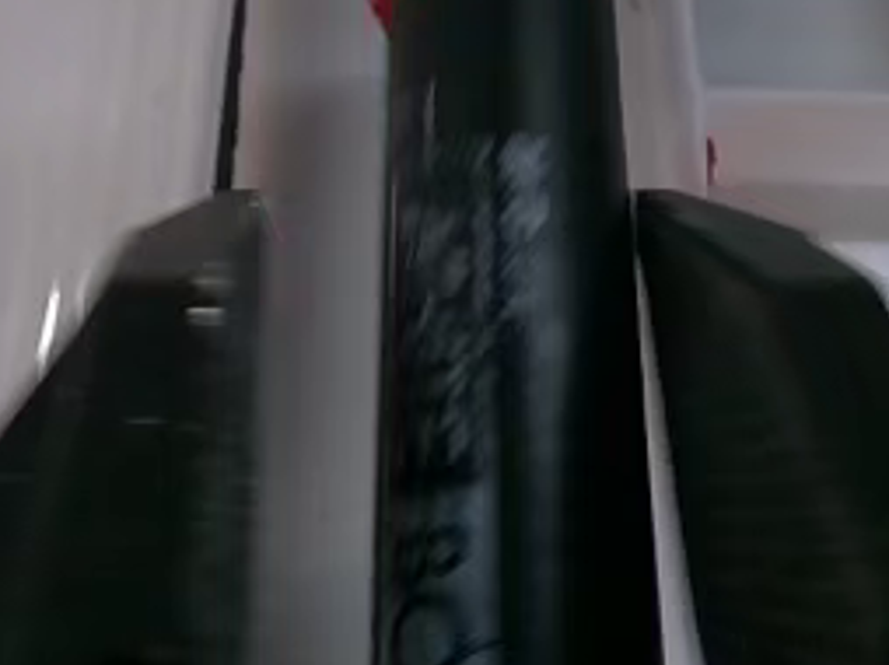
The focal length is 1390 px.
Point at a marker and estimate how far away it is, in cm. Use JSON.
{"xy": [512, 652], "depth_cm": 8.3}
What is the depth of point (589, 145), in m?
0.10
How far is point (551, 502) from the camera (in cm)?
8.7
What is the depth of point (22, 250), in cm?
11.8
